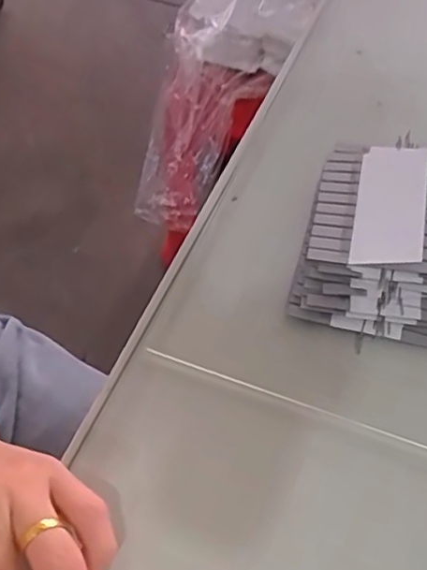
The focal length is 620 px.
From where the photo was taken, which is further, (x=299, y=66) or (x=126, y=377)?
(x=299, y=66)

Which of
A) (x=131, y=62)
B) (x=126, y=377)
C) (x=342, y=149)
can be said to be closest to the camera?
(x=126, y=377)

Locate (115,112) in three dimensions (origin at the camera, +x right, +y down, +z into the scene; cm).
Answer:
(-22.9, -40.5, 157.1)

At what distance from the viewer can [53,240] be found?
1.410 meters

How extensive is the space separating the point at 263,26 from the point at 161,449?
0.678 metres

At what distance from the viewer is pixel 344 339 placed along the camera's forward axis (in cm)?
30.8

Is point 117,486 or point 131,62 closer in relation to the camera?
point 117,486

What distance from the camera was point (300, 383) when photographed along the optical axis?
11.65 inches

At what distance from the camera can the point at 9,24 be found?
6.215ft

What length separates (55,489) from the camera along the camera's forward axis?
0.824ft

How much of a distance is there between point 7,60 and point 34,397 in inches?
61.58

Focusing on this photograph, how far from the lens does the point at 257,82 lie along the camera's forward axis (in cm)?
84.5

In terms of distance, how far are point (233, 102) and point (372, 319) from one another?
0.551 m

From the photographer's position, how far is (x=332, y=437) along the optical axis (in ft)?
0.932

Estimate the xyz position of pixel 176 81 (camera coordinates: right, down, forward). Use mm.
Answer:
(-41, -238, 778)

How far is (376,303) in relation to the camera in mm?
306

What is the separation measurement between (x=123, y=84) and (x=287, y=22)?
875 millimetres

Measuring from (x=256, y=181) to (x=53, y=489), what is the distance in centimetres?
20.7

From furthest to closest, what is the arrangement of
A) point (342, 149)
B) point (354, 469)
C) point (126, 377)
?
1. point (342, 149)
2. point (126, 377)
3. point (354, 469)

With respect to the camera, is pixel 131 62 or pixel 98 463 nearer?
pixel 98 463

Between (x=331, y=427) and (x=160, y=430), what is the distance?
8.1 cm

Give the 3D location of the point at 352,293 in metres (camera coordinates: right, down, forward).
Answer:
(0.070, 0.005, 0.309)

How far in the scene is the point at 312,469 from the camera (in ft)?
0.919
